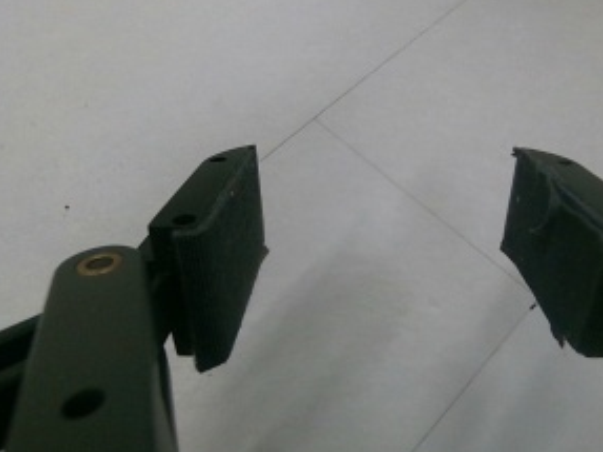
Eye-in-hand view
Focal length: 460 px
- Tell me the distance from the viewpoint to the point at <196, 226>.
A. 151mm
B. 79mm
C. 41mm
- B
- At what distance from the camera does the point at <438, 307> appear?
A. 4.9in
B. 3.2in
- A
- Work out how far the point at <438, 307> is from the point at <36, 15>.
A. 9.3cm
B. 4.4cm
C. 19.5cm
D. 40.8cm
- C
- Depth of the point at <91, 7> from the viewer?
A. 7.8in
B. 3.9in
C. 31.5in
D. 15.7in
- A
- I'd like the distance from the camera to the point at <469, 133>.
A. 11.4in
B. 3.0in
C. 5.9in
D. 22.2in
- C
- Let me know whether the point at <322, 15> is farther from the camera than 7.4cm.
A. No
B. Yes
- B
